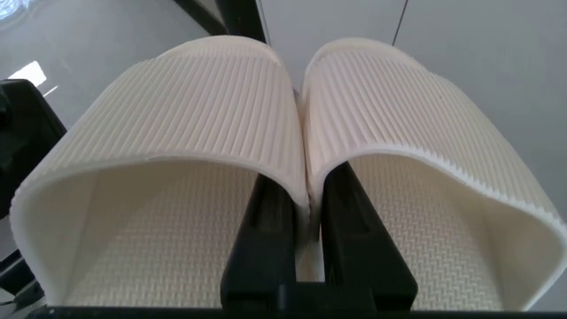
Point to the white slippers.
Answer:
[204, 97]

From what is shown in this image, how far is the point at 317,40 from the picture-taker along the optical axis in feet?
2.195
